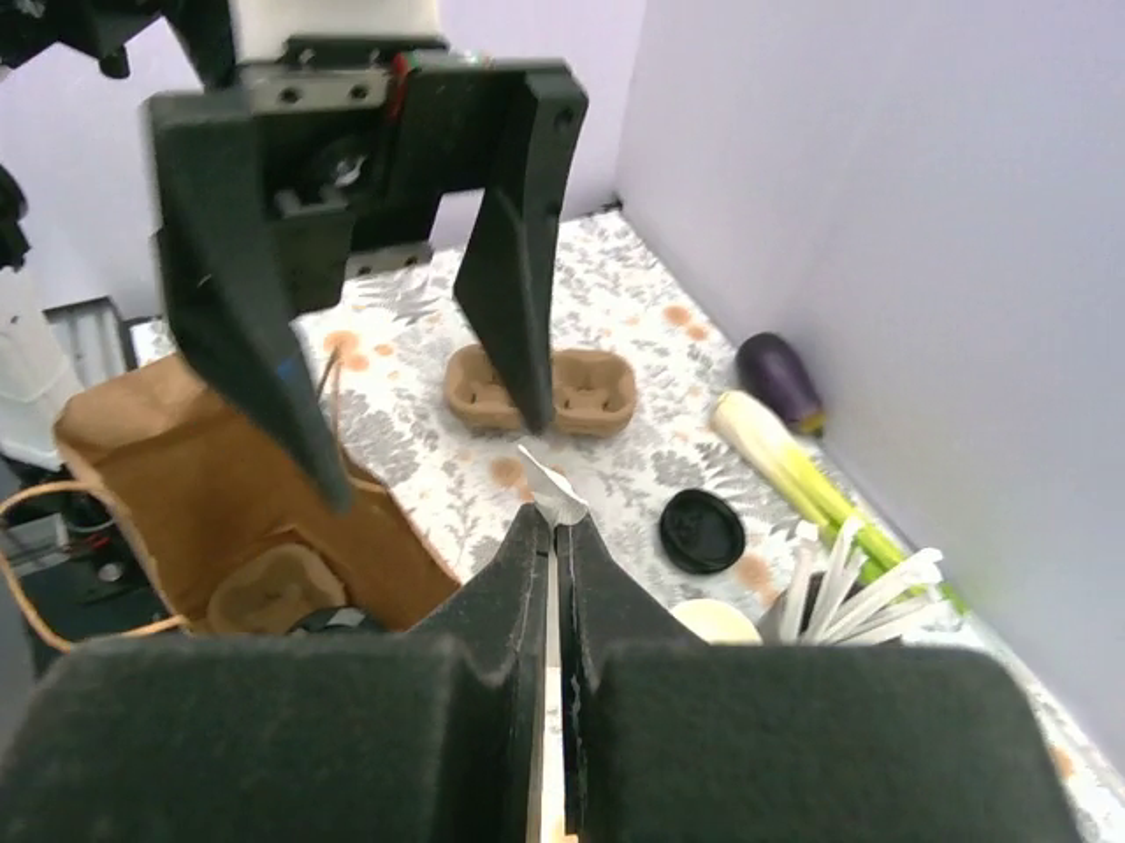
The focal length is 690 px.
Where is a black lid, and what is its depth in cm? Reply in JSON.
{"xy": [700, 527], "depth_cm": 73.4}
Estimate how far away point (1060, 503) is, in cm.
63.1
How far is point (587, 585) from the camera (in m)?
0.098
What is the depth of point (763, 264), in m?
0.875
